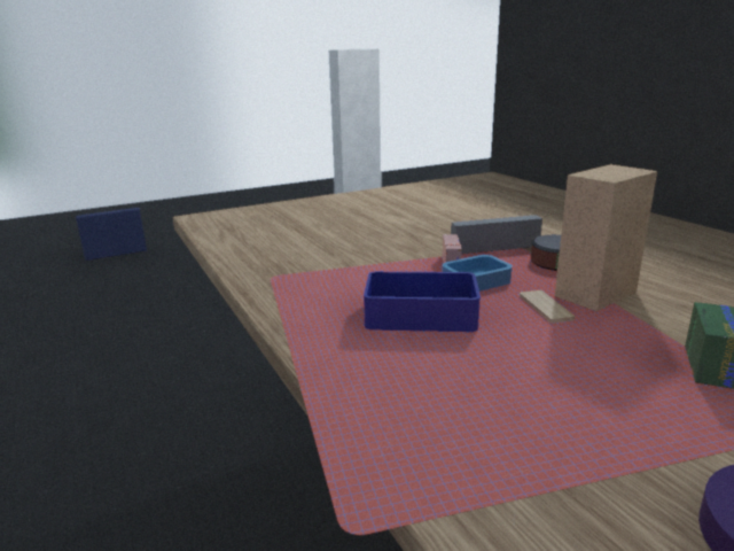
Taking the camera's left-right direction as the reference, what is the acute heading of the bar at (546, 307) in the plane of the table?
78 degrees

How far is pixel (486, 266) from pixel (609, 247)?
0.204m

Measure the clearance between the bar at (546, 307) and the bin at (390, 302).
0.071m

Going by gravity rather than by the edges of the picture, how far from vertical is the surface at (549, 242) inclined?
89 degrees

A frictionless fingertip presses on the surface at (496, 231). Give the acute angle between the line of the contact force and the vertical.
90 degrees

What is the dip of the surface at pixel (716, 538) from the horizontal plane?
90 degrees

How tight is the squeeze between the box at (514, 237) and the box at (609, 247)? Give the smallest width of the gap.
0.156m

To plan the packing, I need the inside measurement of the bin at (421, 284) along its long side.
0.134m

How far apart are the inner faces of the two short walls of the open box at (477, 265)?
0.078m

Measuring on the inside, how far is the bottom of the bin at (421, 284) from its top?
0.039m

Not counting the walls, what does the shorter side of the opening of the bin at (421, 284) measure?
0.082m

